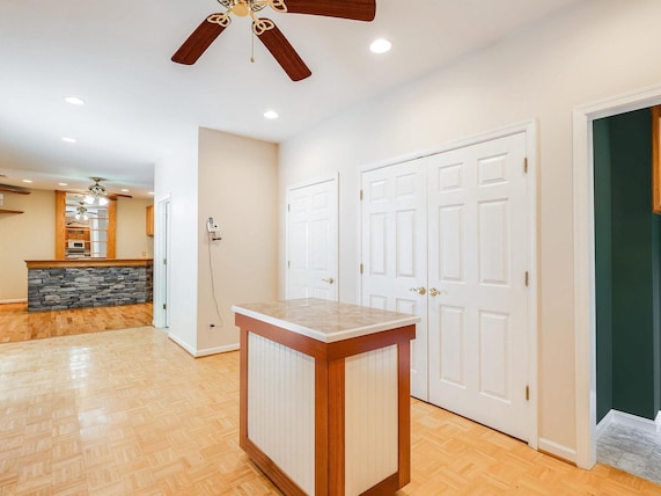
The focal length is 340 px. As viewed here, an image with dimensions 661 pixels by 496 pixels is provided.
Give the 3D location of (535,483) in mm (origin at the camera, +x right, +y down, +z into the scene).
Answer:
(1111, 1281, 1896)

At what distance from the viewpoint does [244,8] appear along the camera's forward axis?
1600 mm

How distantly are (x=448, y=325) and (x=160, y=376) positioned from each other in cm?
286

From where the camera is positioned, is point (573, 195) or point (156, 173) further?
point (156, 173)

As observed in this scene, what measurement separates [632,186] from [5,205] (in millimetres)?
11074

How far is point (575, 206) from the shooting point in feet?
6.77

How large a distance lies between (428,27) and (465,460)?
2.76 m

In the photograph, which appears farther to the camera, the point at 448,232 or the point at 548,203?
the point at 448,232

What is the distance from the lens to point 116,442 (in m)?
2.23

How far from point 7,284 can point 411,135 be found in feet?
31.5

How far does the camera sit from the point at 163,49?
8.08 ft

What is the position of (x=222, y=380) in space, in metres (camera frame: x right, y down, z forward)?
(-1.07, 1.31, 3.33)

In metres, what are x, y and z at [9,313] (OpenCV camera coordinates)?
(-6.32, 1.28, 6.51)

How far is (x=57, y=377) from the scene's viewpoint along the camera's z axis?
11.0 ft

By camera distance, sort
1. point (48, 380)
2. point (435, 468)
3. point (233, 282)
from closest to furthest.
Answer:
1. point (435, 468)
2. point (48, 380)
3. point (233, 282)

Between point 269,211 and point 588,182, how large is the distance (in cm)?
355

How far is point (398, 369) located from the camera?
1734mm

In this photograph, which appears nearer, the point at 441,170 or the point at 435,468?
the point at 435,468

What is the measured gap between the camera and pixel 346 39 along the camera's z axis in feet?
7.86

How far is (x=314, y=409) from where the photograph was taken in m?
1.54

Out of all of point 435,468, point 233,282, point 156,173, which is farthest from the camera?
point 156,173

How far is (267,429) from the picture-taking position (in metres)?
1.86

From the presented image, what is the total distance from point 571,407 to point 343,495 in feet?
4.95
